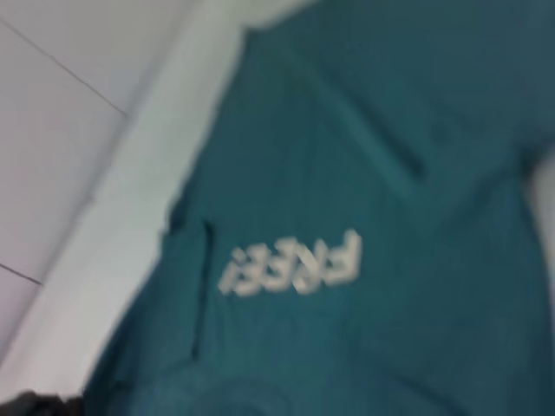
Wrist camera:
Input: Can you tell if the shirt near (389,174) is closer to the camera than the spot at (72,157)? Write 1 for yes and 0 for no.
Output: 1
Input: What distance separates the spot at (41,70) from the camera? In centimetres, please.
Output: 100.6 cm
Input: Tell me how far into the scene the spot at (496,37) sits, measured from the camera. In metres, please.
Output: 0.486 m
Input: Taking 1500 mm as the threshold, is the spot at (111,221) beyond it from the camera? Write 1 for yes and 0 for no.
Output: 0
